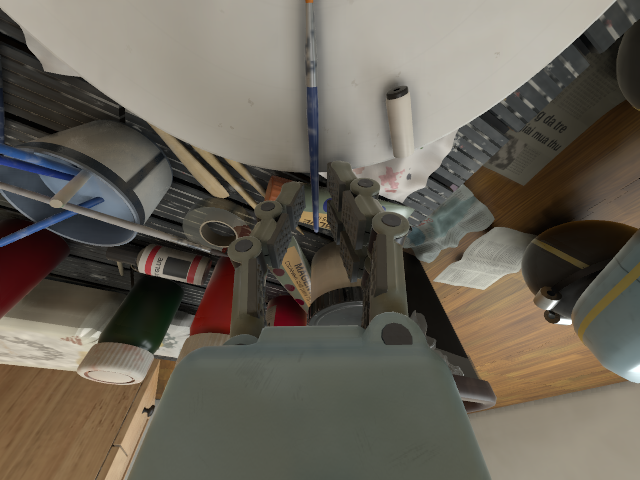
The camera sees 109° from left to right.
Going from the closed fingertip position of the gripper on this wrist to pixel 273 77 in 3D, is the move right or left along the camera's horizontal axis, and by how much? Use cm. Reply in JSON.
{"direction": "left", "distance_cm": 2.0}

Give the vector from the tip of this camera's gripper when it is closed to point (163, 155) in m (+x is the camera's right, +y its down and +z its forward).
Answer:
(-0.130, -0.047, 0.049)

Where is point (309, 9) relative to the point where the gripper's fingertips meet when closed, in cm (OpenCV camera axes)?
(-0.2, -6.8, -5.2)

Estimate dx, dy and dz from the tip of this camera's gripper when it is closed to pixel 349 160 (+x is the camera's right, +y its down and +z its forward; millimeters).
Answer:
(21, -24, -3)

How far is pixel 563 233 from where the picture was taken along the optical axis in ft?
1.298

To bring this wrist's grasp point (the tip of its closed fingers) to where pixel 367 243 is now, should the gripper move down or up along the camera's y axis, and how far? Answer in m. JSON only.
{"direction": "down", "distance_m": 0.026}

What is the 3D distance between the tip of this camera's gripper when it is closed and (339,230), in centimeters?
2.5

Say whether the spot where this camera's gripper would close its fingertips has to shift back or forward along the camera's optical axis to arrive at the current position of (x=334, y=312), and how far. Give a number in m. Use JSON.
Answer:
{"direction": "forward", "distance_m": 0.069}

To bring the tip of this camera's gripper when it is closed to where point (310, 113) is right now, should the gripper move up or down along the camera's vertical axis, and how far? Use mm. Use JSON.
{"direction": "up", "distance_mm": 40}

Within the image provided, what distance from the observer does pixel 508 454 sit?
155.2 centimetres

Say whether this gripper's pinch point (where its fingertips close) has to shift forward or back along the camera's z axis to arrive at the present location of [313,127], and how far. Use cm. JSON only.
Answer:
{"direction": "back", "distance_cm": 2.2}

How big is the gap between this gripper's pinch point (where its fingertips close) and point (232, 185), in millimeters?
106

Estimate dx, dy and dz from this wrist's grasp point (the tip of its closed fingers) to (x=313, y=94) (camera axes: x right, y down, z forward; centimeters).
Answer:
(-0.1, -4.6, -3.2)

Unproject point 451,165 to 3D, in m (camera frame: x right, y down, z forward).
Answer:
(0.118, -0.067, 0.205)

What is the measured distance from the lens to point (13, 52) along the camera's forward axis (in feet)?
0.485

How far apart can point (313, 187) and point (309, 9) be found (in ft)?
0.267

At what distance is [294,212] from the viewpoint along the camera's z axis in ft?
0.427

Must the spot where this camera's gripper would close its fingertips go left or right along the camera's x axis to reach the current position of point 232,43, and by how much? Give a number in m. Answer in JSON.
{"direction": "left", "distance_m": 0.037}
